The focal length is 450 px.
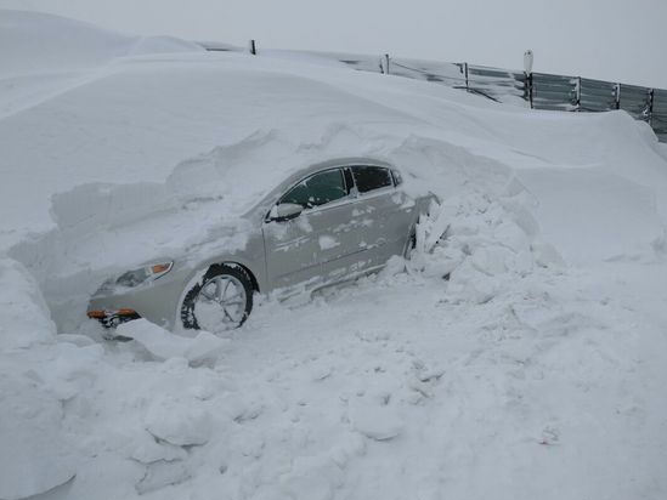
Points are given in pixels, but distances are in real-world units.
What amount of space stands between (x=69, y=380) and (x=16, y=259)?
1.87 m

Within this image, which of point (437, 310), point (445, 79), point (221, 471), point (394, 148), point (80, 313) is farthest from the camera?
point (445, 79)

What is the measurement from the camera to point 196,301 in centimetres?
450

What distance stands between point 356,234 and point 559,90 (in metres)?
13.5

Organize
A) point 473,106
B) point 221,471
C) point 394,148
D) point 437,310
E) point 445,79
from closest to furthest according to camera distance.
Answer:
point 221,471, point 437,310, point 394,148, point 473,106, point 445,79

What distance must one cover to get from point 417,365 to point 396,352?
0.29 metres

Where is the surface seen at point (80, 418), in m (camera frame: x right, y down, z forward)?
(-1.44, 0.96, 2.64)

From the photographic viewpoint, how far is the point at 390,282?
580cm

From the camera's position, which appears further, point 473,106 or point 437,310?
point 473,106

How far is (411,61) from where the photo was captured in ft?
49.9

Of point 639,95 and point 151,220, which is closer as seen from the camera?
point 151,220

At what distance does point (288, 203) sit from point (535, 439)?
3.26m

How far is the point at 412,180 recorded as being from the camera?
616 centimetres

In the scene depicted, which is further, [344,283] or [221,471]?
[344,283]

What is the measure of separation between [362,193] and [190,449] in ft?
12.0

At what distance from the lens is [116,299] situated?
13.5 feet

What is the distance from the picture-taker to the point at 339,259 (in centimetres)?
535

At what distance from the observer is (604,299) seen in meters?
4.66

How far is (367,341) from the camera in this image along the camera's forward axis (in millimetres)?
4252

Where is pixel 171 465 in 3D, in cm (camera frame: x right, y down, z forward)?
(-89, 119, 255)

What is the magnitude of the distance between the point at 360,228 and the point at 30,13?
12.1 metres

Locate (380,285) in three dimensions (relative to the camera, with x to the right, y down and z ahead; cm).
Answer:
(60, 45, 576)

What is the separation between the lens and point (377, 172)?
5773mm
